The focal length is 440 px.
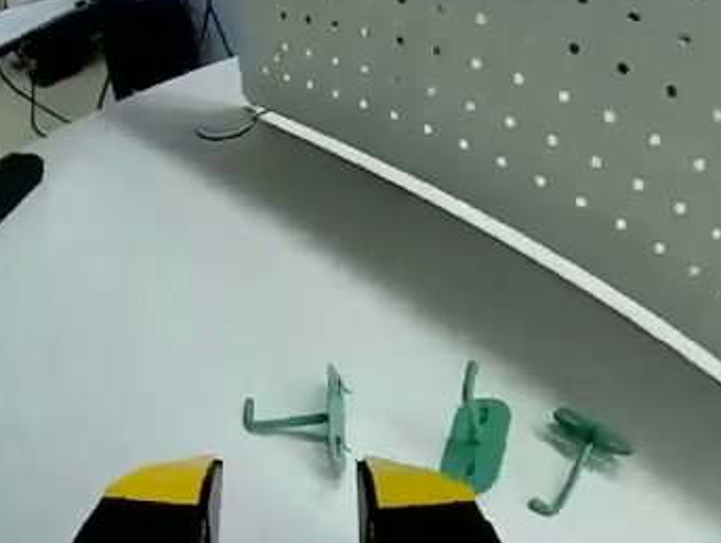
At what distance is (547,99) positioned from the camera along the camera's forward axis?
20.4cm

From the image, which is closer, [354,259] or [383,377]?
[383,377]

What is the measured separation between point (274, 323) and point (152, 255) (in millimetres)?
93

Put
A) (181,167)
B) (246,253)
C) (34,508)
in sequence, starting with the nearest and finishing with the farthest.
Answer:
(34,508), (246,253), (181,167)

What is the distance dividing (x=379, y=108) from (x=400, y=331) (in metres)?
0.151

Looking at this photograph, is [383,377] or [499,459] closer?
[499,459]

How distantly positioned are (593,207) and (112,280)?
27.4 centimetres

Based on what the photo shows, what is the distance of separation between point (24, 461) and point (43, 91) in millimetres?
3428

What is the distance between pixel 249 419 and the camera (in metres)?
0.178

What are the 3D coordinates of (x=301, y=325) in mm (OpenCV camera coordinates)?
(-29, 27, 218)

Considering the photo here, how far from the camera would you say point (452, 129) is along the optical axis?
0.834 feet

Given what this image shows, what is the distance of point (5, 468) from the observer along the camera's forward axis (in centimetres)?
14.0

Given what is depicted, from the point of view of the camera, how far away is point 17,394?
168mm

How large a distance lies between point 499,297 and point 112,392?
204 millimetres

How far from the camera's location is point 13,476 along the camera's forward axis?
13.9 cm

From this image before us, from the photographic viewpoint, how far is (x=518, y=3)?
0.597ft

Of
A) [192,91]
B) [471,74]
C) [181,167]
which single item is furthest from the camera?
[192,91]

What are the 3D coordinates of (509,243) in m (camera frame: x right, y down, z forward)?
(0.094, -0.017, 0.269)

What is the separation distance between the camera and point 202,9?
195.3cm

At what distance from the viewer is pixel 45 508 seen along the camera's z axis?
0.437ft

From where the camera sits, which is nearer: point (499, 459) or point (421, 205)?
point (499, 459)

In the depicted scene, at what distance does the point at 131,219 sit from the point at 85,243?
0.036m

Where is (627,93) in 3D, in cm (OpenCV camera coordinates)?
(13.1, -8.0, 17.2)
